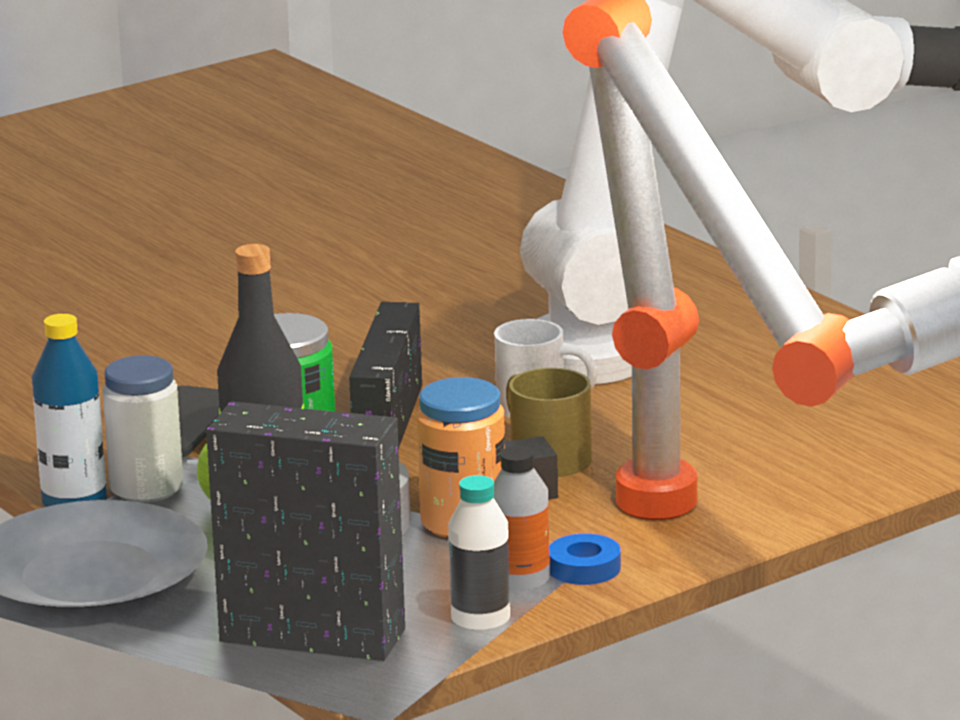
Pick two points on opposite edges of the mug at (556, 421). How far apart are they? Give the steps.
Physical span ≈ 7.7 cm
Edge pixels: (510, 423), (590, 421)
Apparent span = sqrt((590 - 510)^2 + (423 - 421)^2) = 80 px
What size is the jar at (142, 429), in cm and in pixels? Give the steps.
Physical span ≈ 13.7 cm
Edge pixels: (137, 356), (148, 501)
Apparent span = sqrt((148 - 137)^2 + (501 - 356)^2) = 145 px
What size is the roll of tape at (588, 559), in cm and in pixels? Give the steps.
Physical span ≈ 6.4 cm
Edge pixels: (549, 559), (620, 559)
Apparent span = 620 - 549 = 71 px
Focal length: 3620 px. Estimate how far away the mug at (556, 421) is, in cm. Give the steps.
Distance = focal length * physical span / apparent span = 3620 * 7.7 / 80 = 348.4 cm
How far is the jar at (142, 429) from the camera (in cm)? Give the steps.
Distance = focal length * physical span / apparent span = 3620 * 13.7 / 145 = 342.0 cm
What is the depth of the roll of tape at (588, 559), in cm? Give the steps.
Distance = focal length * physical span / apparent span = 3620 * 6.4 / 71 = 326.3 cm
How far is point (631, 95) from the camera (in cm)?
318.1
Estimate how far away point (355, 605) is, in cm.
312.7
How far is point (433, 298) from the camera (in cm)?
389.0
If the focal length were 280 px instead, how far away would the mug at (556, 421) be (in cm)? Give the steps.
Distance = focal length * physical span / apparent span = 280 * 7.7 / 80 = 26.9 cm
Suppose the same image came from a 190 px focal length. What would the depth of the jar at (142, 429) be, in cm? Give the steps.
Distance = focal length * physical span / apparent span = 190 * 13.7 / 145 = 18.0 cm
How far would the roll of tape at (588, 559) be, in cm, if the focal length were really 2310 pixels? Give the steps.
Distance = focal length * physical span / apparent span = 2310 * 6.4 / 71 = 208.2 cm
